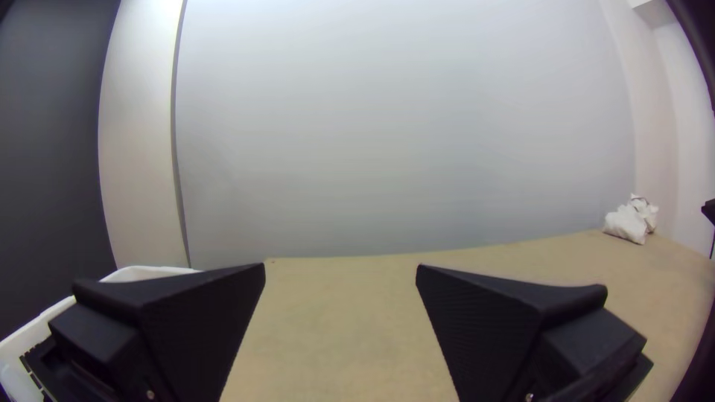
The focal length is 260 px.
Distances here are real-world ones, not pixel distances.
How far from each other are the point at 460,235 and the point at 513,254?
0.270m

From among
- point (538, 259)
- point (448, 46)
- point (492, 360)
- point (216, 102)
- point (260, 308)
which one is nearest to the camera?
point (492, 360)

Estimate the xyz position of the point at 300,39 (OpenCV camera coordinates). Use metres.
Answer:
(-0.109, -0.463, 0.602)

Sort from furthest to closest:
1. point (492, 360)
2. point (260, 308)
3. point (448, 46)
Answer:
point (448, 46)
point (260, 308)
point (492, 360)

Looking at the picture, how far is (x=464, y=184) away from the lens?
64.6cm

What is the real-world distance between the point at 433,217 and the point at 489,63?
486 millimetres

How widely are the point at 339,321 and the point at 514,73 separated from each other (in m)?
0.793

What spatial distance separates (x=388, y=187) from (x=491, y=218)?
12.78 inches

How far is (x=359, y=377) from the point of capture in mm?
198

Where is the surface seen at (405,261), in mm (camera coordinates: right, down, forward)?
(117, 99, 440)

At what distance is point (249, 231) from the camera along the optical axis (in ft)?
2.389

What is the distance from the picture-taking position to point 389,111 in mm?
626

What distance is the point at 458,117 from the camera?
24.01 inches

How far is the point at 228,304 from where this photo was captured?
7.5 cm

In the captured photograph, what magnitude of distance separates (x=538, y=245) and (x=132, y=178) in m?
1.285

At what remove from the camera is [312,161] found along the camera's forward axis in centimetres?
67.1

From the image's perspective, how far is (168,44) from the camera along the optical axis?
2.056 feet

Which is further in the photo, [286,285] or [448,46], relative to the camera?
[448,46]

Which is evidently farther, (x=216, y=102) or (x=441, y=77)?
(x=216, y=102)

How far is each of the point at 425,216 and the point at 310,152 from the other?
353 mm

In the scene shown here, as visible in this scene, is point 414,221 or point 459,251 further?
point 414,221

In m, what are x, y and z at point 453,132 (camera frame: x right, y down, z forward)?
(0.306, -0.198, 0.620)

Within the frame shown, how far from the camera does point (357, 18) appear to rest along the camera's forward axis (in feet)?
1.884
